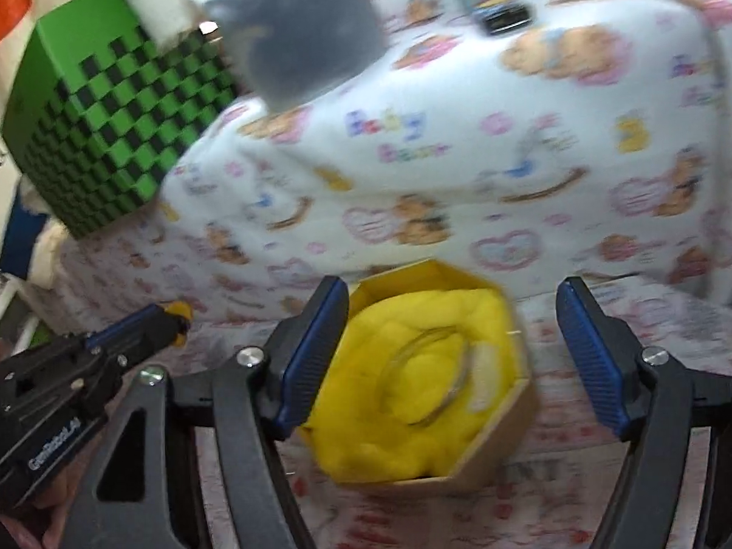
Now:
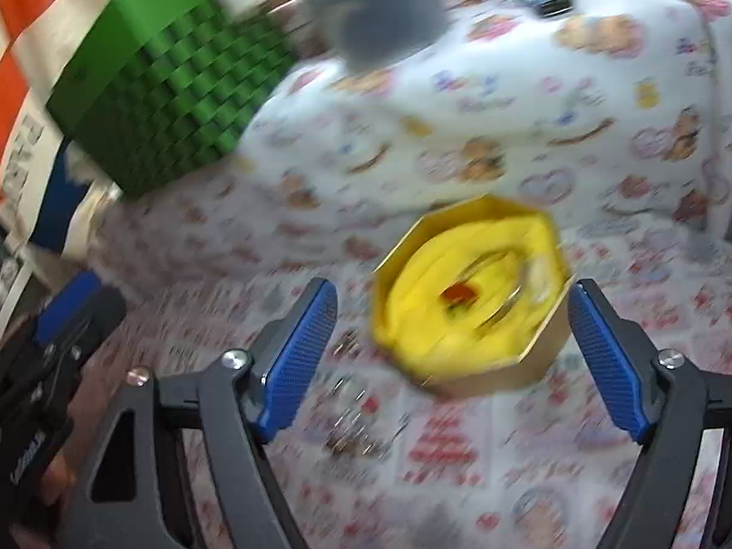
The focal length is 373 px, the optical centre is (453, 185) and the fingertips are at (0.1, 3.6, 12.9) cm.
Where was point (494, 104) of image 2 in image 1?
[422, 153]
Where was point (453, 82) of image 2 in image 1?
[370, 123]
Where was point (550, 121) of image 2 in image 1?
[500, 172]
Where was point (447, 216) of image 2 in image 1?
[386, 282]
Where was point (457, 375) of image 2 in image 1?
[388, 474]
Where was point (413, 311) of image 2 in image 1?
[344, 393]
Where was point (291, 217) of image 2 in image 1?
[225, 271]
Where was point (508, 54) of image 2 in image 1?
[439, 85]
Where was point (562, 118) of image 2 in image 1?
[516, 168]
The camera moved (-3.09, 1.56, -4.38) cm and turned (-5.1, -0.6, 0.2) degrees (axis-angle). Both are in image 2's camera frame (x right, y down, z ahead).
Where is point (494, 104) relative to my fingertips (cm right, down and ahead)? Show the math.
Match in image 1: (422, 153)
Lens distortion: small
With the camera's turn undone = (422, 153) rotated by (5.1, 0.6, -0.2) degrees = (425, 119)
Disparity in x = 425 − 494 = -69 px
Pixels from centre = 425 − 453 = -28 px
Depth = (focal length × move right − pixels from centre × move ahead) ÷ disparity = (373 × (-3.09) − (-28) × (-4.38)) ÷ (-69) = (-1152.57 − 122.64) ÷ (-69) = -1275.21 ÷ (-69) = 18.5 cm
Right of the camera = (x − centre x) × depth ÷ focal length = (494 − 453) × 18.5 ÷ 373 = 2.0 cm
Down from the camera = (y − centre y) × depth ÷ focal length = (104 − 185) × 18.5 ÷ 373 = -4.0 cm
From the fingertips = (right, down, depth) − fingertips = (2.0, -4.0, 18.5) − (0.1, 3.6, 12.9) = (1.9, -7.6, 5.6) cm
Between the fingers? no
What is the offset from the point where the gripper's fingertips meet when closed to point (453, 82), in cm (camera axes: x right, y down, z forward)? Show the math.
Match in image 1: (370, 123)
Lens distortion: small
With the camera's turn undone = (370, 123) rotated by (5.1, 0.6, -0.2) degrees = (372, 89)
Disparity in x = 372 − 453 = -81 px
Pixels from centre = 372 − 453 = -81 px
Depth = (focal length × move right − pixels from centre × move ahead) ÷ disparity = (373 × (-3.09) − (-81) × (-4.38)) ÷ (-81) = (-1152.57 − 354.78) ÷ (-81) = -1507.35 ÷ (-81) = 18.6 cm
Right of the camera ≈ 0.0 cm
Down from the camera ≈ -5.3 cm
From the fingertips = (right, down, depth) − fingertips = (0.0, -5.3, 18.6) − (0.1, 3.6, 12.9) = (-0.1, -8.9, 5.7) cm
Between the fingers? no
